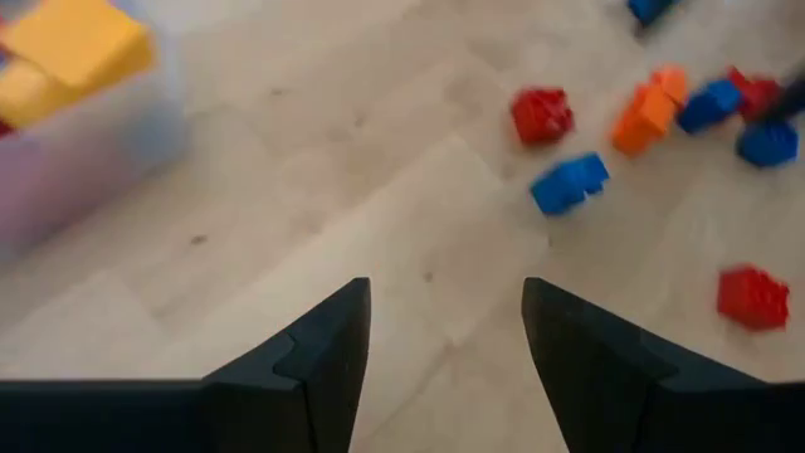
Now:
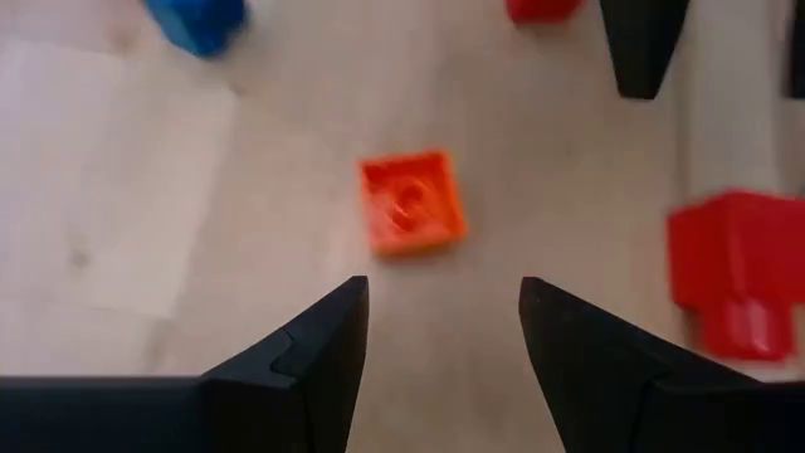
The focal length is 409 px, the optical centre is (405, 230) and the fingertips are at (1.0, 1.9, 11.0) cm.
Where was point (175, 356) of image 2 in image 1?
[445, 375]
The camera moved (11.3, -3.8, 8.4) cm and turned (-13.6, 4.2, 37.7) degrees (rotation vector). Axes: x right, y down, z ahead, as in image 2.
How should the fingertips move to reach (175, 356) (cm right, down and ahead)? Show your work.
Same point in image 1: (445, 375)
Lens distortion: small
Corrected for the turn = (445, 375) rotated by (13.6, -4.2, -37.7) degrees = (462, 236)
Disparity in x = 462 − 175 = 287 px
Pixels from centre = 462 − 405 = 57 px
Depth = (focal length × move right − pixels from centre × move ahead) ÷ disparity = (409 × 11.3 − 57 × 8.4) ÷ 287 = (4621.7 − 478.8) ÷ 287 = 4142.9 ÷ 287 = 14.4 cm
Right of the camera = (x − centre x) × depth ÷ focal length = (175 − 405) × 14.4 ÷ 409 = -8.1 cm
Down from the camera = (y − centre y) × depth ÷ focal length = (356 − 230) × 14.4 ÷ 409 = 4.4 cm
From the fingertips = (right, down, depth) − fingertips = (-8.1, 4.4, 14.4) − (1.0, 1.9, 11.0) = (-9.1, 2.5, 3.4) cm
If I closed now, would that point be between the fingertips? no
